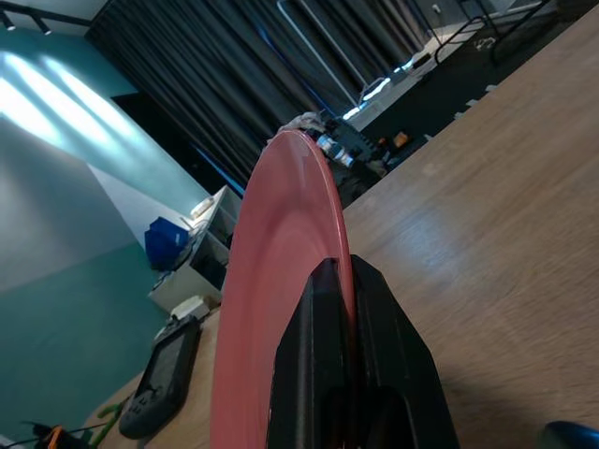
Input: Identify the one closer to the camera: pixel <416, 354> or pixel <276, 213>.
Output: Pixel <416, 354>.
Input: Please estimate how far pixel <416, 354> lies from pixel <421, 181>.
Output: 38.1 cm.
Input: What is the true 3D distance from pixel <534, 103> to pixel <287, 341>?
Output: 41.0 cm.
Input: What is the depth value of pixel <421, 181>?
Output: 42.6 cm.
